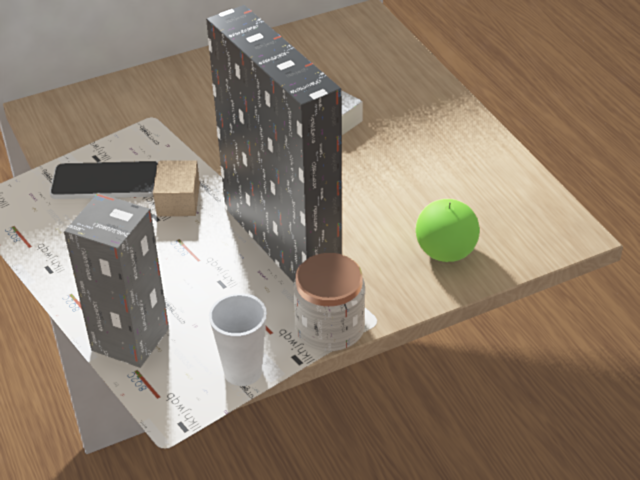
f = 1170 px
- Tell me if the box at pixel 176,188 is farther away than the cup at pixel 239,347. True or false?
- True.
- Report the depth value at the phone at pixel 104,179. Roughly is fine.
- 1.7 metres.
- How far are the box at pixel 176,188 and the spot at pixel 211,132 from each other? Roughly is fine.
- 0.2 metres.
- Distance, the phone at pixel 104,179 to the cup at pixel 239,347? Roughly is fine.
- 0.4 metres.
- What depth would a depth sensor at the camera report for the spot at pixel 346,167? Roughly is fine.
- 1.7 metres.
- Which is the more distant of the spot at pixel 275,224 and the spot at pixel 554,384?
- The spot at pixel 554,384.
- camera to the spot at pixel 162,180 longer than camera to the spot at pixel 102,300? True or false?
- True.
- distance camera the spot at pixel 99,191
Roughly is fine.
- 1.6 metres.
